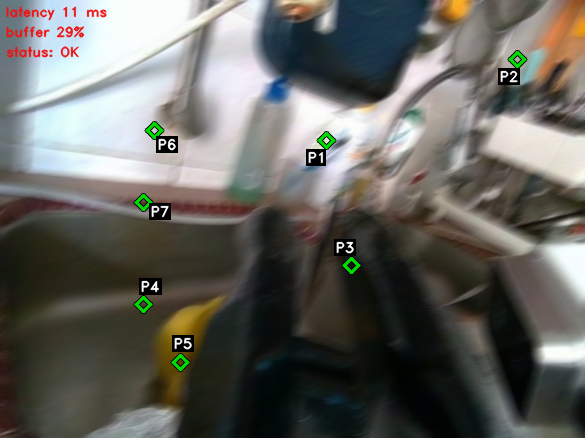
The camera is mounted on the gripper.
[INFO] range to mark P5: 398 mm
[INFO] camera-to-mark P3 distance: 84 mm
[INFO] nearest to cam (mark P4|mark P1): mark P4
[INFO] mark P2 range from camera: 907 mm
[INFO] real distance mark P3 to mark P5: 372 mm
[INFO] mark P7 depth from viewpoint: 486 mm
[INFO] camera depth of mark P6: 521 mm
